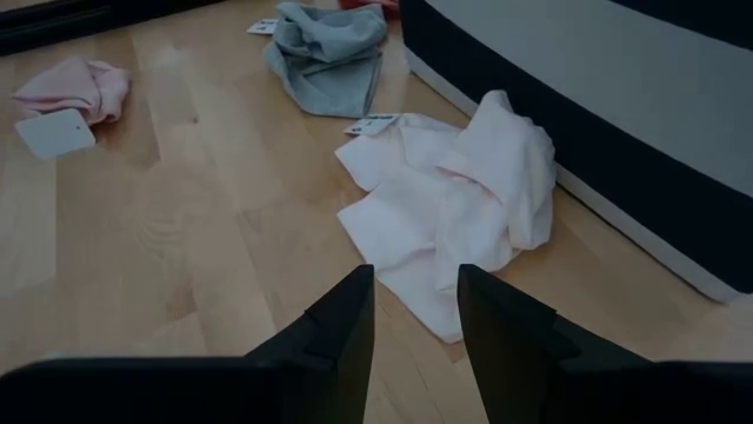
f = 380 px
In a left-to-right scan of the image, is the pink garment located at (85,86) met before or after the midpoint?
before

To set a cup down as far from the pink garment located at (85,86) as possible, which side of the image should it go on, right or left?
right

